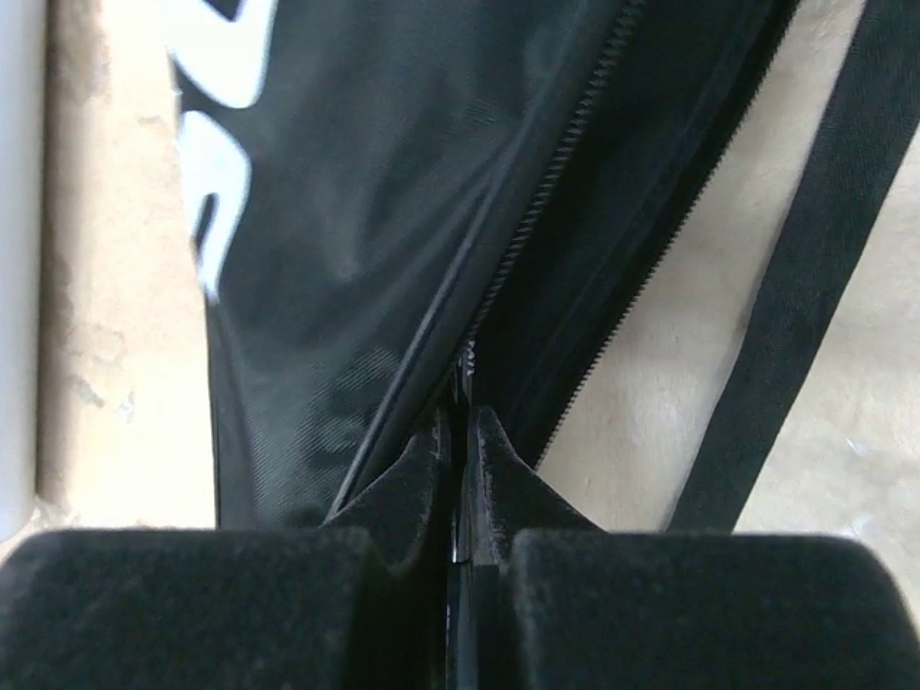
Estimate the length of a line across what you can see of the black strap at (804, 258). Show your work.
True size ≈ 1.9 cm
Endpoints: (776, 246), (848, 277)
Apparent size = √((848 - 776)² + (277 - 246)²) = 78 px
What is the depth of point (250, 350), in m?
0.15
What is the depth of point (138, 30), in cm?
25.7
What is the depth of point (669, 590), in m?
0.03
